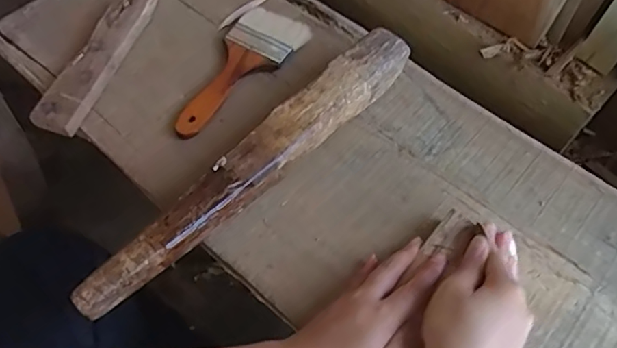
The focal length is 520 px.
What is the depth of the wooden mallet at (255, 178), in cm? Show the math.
Opposite edges: (77, 310), (403, 40)
True size across the view ≈ 38.5 cm
Size in the image = √((403 − 77)² + (310 − 40)²) = 423 px
Depth = focal length × true size ÷ size in the image = 520 × 38.5 ÷ 423 = 47.3 cm
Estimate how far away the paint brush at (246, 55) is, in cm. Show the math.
Opposite edges: (176, 133), (303, 23)
True size across the view ≈ 18.2 cm
Size in the image = √((303 − 176)² + (133 − 23)²) = 168 px
Depth = focal length × true size ÷ size in the image = 520 × 18.2 ÷ 168 = 56.3 cm
